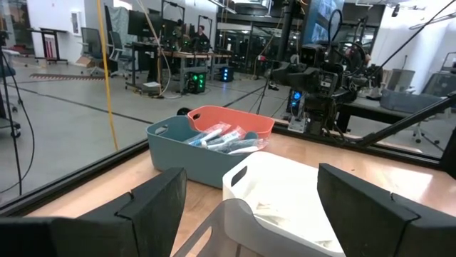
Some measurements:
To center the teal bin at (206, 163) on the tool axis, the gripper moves 50 millimeters to the left and 130 millimeters down.
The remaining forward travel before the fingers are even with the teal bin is 253 millimeters.
